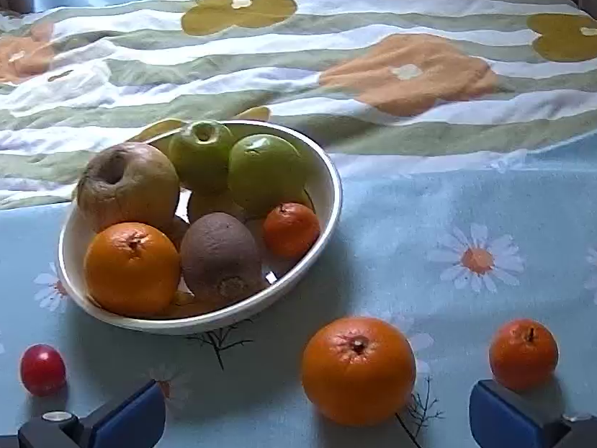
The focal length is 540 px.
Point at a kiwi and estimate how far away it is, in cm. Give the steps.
Position in the image: (221, 263)
Endpoints: (181, 264), (258, 252)
Size in the image = sqrt((258 - 181)**2 + (264 - 252)**2) = 78 px
Real size ~ 4.7 cm
Distance = focal length * real size / size in the image = 540 * 4.7 / 78 = 32.5 cm
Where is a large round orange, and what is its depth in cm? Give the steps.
Position in the image: (357, 367)
Endpoints: (301, 371), (415, 371)
Size in the image = 415 - 301 = 114 px
Real size ~ 5.6 cm
Distance = focal length * real size / size in the image = 540 * 5.6 / 114 = 26.5 cm
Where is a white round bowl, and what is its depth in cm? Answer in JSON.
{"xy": [321, 185], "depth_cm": 36.5}
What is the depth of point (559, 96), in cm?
72.8
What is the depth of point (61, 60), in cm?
104.8
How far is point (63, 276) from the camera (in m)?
0.317
